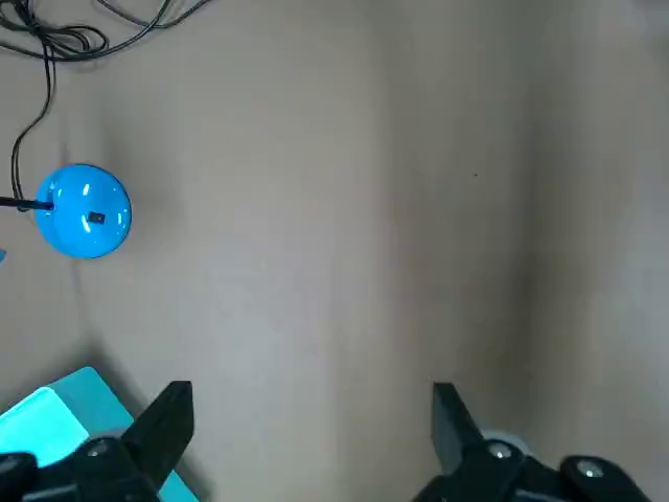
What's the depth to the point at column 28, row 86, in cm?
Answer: About 59.7 cm.
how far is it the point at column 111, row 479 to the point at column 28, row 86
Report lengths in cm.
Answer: About 72.3 cm.
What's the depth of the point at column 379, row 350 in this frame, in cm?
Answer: About 64.6 cm.
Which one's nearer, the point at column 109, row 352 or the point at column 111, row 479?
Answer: The point at column 111, row 479.
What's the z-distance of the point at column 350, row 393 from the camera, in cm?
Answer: About 65.3 cm.
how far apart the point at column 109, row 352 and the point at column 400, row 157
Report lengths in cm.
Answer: About 55.2 cm.
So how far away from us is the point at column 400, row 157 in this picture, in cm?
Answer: About 61.3 cm.
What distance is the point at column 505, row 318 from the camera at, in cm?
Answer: About 64.2 cm.
